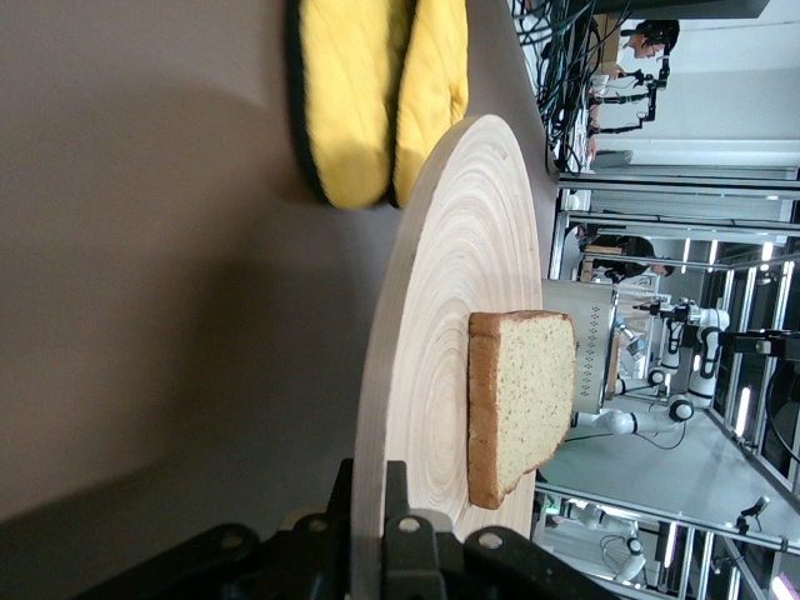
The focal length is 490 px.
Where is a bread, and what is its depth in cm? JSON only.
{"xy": [519, 399], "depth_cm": 29.6}
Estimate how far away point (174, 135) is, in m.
0.157
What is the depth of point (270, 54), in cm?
19.5
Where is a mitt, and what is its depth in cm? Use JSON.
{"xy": [375, 86], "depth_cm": 24.2}
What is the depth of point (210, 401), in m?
0.185
